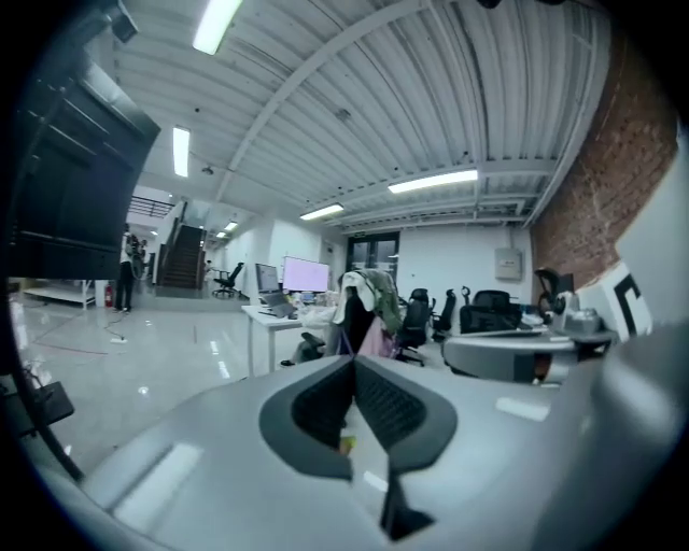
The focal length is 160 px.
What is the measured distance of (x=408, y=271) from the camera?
358.0 centimetres

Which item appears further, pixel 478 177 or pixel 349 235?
pixel 349 235

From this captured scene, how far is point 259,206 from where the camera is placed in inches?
127.84

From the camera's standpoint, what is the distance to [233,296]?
3592 mm

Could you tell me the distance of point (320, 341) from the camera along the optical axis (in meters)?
1.094

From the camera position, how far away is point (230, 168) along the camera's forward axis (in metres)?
1.805

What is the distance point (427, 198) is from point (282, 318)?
298.6cm

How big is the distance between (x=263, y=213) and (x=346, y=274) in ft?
11.012

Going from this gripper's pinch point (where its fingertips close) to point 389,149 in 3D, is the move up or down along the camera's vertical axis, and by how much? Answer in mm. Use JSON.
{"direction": "up", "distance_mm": 1617}

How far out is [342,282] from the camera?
1.026 m

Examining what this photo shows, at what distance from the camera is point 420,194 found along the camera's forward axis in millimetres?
2538

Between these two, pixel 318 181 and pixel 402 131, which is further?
pixel 318 181

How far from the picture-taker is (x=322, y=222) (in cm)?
391.5

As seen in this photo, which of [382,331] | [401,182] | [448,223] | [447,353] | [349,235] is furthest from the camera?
[349,235]

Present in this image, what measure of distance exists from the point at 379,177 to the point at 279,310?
7.693ft

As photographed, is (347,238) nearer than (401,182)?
No

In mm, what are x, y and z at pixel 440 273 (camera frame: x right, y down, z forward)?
(1952, -19, 3168)

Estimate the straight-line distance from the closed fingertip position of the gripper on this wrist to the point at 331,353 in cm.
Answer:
99.2

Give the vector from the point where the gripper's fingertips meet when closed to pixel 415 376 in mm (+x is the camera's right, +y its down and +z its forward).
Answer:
(23, -6, -45)

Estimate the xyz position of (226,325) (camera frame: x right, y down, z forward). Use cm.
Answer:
(-211.5, 88.6, 238.2)

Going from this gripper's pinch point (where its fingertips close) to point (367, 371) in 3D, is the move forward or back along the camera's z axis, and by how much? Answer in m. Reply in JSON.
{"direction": "back", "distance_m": 0.025}

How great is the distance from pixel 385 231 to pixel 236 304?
3.992 meters

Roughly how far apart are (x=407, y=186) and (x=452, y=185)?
36.48 inches

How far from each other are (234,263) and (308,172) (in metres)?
3.446

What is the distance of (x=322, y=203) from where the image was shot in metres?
3.180

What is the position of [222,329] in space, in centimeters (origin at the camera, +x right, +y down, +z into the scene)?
(-202.9, 89.0, 216.9)

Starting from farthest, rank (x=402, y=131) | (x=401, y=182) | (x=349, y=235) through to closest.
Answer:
(x=349, y=235) > (x=401, y=182) > (x=402, y=131)
